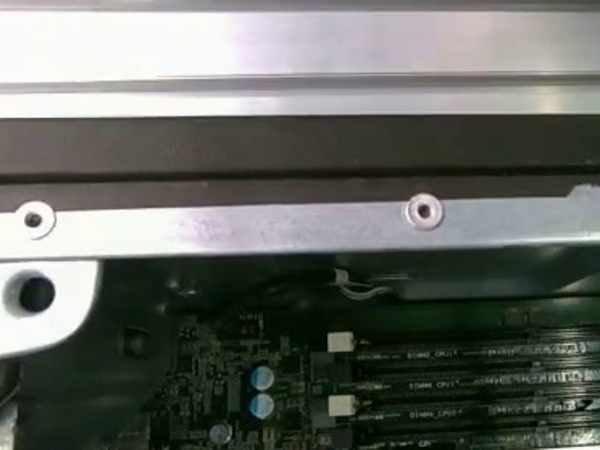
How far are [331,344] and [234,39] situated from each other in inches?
5.49

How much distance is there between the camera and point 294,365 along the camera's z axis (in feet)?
0.748

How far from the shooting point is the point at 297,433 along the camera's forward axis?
0.223m

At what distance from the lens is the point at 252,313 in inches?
9.10

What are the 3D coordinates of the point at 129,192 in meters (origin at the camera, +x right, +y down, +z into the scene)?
(-0.022, -0.004, 0.086)

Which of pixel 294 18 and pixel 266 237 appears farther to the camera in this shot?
pixel 294 18

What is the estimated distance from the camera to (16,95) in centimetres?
27.1

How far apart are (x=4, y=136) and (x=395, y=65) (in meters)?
0.209

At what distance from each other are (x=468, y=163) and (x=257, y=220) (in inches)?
1.15

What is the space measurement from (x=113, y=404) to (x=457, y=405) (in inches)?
4.85

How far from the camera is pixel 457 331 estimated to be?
228mm

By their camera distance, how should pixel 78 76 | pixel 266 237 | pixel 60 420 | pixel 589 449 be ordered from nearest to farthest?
pixel 266 237 < pixel 60 420 < pixel 589 449 < pixel 78 76

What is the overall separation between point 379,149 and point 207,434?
0.545ft

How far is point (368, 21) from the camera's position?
27.8 centimetres

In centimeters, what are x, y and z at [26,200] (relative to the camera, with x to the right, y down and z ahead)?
(-3.5, -0.3, 8.6)

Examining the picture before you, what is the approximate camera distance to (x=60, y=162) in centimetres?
8.6

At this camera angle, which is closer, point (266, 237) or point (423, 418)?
point (266, 237)

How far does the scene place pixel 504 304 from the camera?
22.8 cm

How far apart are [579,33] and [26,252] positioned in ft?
0.873

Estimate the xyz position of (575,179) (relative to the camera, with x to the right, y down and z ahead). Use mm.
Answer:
(38, -6, 85)

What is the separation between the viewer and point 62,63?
271 mm

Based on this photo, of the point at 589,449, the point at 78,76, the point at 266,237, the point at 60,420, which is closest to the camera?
the point at 266,237

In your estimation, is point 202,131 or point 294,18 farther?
point 294,18
